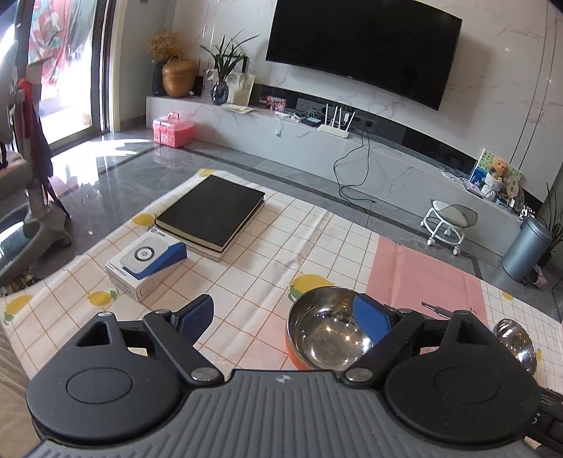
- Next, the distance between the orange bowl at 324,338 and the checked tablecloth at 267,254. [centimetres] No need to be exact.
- 19 cm
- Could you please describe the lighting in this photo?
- Bright, with daylight from the left
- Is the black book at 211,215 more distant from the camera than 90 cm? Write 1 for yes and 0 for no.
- 0
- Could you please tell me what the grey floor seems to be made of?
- Glossy tile or polished stone
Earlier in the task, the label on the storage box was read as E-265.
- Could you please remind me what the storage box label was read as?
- E-265
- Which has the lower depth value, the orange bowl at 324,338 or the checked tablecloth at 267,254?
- The orange bowl
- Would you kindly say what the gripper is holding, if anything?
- The gripper does not appear to be holding anything.
